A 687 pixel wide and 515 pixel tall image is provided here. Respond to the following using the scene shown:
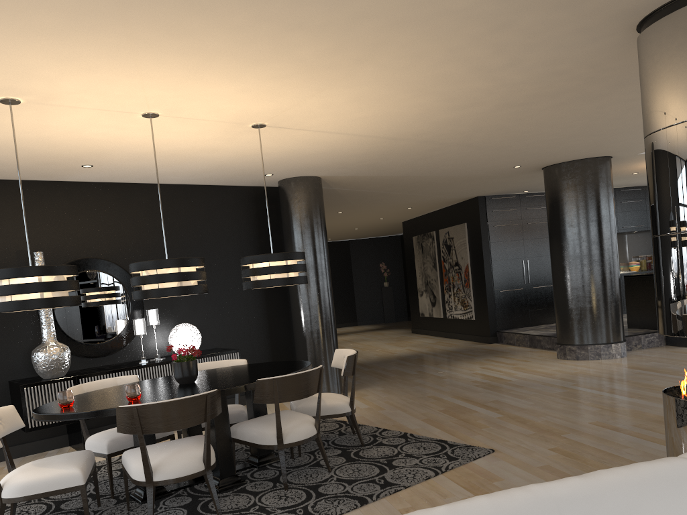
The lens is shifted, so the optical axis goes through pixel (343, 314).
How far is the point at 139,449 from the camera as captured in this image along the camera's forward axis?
386 centimetres

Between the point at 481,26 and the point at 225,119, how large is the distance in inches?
83.2

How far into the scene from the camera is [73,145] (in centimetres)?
486

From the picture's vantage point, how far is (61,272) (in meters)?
3.66

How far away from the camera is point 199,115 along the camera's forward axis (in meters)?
4.39

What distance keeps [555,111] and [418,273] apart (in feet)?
27.7

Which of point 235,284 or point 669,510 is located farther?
point 235,284

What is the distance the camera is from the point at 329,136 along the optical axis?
541 cm

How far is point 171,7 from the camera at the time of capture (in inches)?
108

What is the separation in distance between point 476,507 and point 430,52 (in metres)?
2.97

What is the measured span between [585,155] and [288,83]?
520cm

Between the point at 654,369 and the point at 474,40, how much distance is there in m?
5.18

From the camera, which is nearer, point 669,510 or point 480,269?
point 669,510

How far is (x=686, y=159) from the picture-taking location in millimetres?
3221

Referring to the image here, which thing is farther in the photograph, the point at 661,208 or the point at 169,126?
the point at 169,126

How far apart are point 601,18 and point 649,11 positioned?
0.84 ft

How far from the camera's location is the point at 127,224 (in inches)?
258

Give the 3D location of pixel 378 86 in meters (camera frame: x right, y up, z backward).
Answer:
(0.24, 1.59, -4.14)

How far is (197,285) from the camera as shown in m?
4.20

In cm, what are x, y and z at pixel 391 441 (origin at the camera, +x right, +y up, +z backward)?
(41, -108, -502)

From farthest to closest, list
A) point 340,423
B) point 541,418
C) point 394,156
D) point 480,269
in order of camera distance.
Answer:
point 480,269 → point 394,156 → point 340,423 → point 541,418

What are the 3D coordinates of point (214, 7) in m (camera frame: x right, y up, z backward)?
(-0.60, 1.44, -2.77)

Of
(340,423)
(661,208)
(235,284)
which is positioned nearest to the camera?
(661,208)
